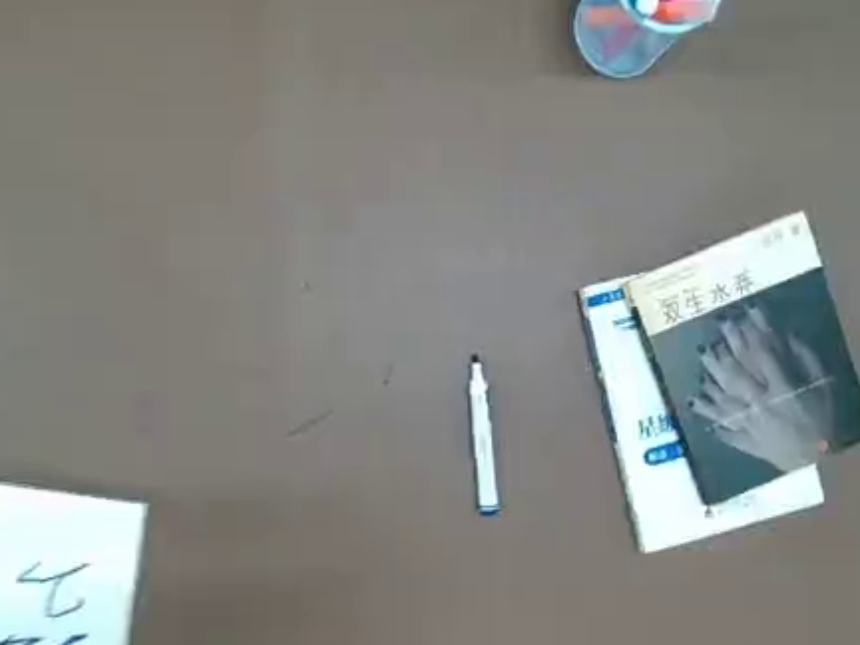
Can I get the width of the dark-covered book located at (755, 371)?
Options: 6.3 in | 3.8 in | 10.5 in | 2.3 in
-> 6.3 in
